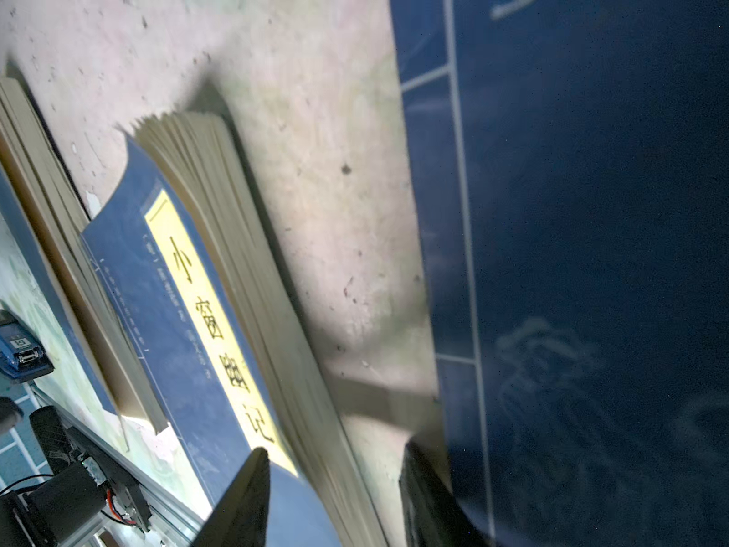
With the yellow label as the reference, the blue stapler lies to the left in the picture.
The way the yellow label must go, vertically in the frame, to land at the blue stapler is down.
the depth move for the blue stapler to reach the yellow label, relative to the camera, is closer
